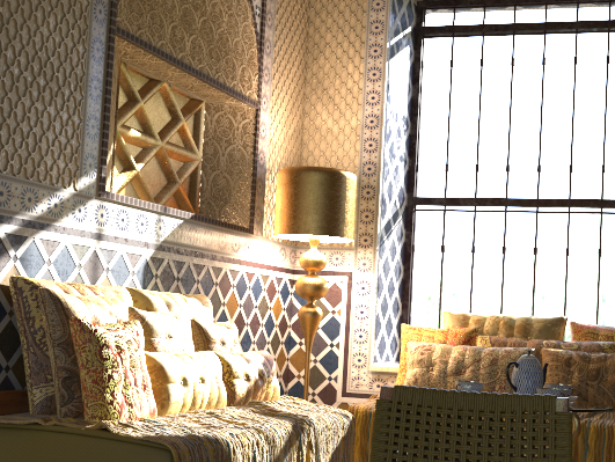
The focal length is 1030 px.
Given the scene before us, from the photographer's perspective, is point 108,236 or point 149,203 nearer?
point 108,236

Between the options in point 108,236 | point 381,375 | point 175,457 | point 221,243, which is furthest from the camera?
point 381,375

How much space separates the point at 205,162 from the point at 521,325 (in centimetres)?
318

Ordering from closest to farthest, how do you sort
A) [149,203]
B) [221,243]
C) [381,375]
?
[149,203] < [221,243] < [381,375]

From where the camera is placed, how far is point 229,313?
903 cm

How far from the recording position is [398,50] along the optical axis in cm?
1062

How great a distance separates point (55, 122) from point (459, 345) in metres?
4.16

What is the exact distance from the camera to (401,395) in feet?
10.6

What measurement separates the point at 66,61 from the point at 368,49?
4.19m

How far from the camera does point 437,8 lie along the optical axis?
440 inches

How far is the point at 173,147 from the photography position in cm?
859

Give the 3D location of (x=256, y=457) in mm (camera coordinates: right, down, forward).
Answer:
(-312, 1398, 6317)

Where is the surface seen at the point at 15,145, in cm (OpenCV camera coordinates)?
(-172, -50, 634)

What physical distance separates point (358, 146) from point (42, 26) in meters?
4.26

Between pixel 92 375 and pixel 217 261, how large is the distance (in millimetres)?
2979

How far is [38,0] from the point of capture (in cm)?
655

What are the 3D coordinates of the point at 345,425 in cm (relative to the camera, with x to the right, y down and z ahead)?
(29, 150, 785)

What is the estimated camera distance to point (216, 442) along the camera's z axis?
5913 mm

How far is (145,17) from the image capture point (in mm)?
7669

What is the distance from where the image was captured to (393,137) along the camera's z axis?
413 inches

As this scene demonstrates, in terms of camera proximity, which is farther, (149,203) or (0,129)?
(149,203)

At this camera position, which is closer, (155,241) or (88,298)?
(88,298)

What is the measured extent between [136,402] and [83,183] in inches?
65.8
